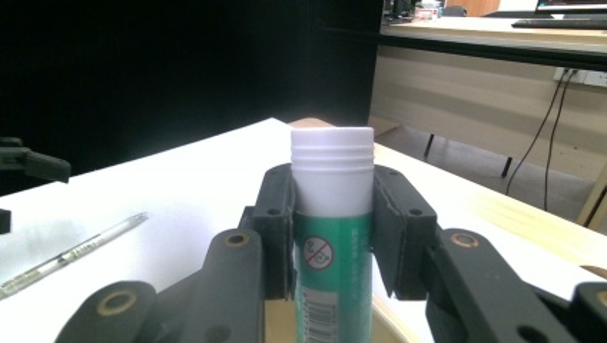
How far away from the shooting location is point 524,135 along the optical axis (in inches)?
48.55

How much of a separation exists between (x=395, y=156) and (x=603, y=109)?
1000mm

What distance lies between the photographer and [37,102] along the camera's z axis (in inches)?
22.65

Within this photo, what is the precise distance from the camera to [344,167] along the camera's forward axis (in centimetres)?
8.9

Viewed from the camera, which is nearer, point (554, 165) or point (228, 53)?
point (228, 53)

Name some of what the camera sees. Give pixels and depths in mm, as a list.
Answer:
- glue stick [332,215]: 89 mm

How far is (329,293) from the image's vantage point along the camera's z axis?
0.298 feet

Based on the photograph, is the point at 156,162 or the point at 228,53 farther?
the point at 228,53

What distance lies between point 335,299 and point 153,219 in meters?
0.343

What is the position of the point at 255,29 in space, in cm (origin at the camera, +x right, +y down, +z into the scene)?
(-12.7, -37.9, 82.9)

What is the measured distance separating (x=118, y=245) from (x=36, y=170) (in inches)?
4.27

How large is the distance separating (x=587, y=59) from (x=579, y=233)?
2.239ft

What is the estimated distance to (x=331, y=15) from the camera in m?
1.039

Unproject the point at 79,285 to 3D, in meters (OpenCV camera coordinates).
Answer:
(-0.213, 0.109, 0.294)

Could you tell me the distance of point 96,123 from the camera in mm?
643

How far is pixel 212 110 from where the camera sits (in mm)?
807

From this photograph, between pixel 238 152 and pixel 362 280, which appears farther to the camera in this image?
pixel 238 152

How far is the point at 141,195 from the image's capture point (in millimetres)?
422
